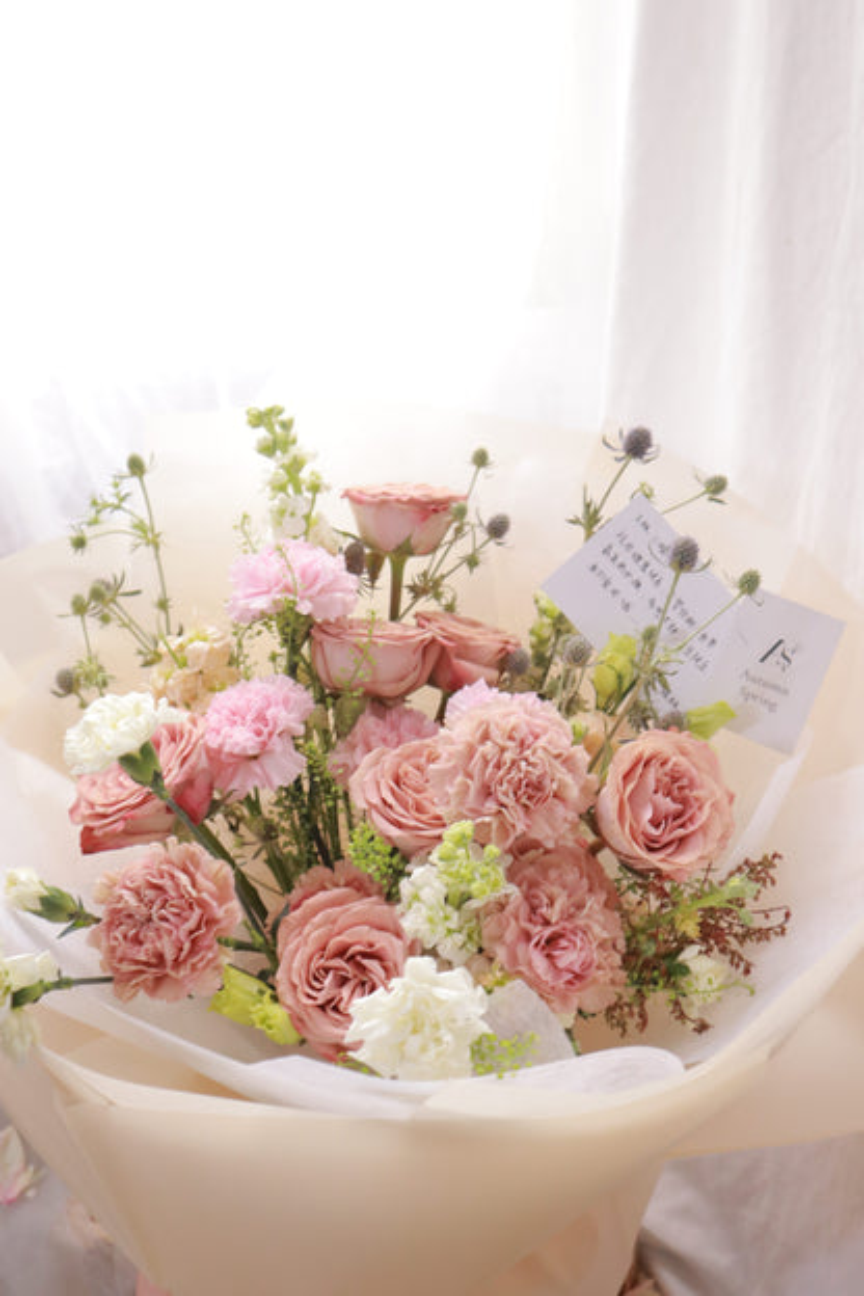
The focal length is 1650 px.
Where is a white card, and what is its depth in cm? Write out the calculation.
Pixel: (717, 657)
Edges: (578, 551), (813, 698)
Apparent span = sqrt((813 - 578)**2 + (698 - 551)**2) = 277 px
True span ~ 13.2 cm
Distance from the camera = focal length * true span / apparent span = 1650 * 13.2 / 277 = 78.6 cm
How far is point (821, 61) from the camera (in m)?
1.038
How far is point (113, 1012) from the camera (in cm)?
69.1
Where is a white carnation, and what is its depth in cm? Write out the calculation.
Pixel: (420, 1022)
Edges: (345, 1041), (484, 1002)
Apparent span = sqrt((484 - 345)**2 + (1041 - 1002)**2) = 144 px
True span ~ 5.5 cm
Distance from the camera = focal length * true span / apparent span = 1650 * 5.5 / 144 = 63.0 cm
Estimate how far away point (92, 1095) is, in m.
0.645
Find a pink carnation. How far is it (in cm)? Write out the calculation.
Pixel: (559, 929)
Edges: (534, 850), (584, 1010)
Apparent span = sqrt((584 - 534)**2 + (1010 - 850)**2) = 168 px
True span ~ 7.2 cm
Distance from the camera = focal length * true span / apparent span = 1650 * 7.2 / 168 = 70.7 cm
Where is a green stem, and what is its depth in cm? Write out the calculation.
Pixel: (156, 557)
Edges: (142, 478), (169, 634)
Apparent span = sqrt((169 - 142)**2 + (634 - 478)**2) = 158 px
True span ~ 8.1 cm
Distance from the camera = focal length * true span / apparent span = 1650 * 8.1 / 158 = 84.6 cm
